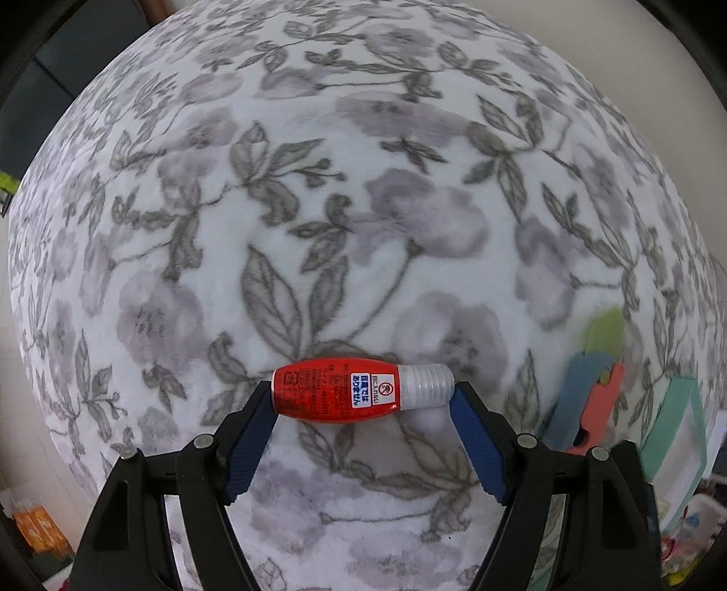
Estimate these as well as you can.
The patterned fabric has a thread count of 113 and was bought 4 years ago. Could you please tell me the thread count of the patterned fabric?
The patterned fabric has a thread count of 113.
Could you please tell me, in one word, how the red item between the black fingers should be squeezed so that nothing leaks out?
Gently
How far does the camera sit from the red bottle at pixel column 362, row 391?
10.3cm
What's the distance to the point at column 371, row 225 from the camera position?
12.2cm
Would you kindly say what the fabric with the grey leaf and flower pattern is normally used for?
Covering a bed or other surface.
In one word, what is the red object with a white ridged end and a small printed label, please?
Bottle
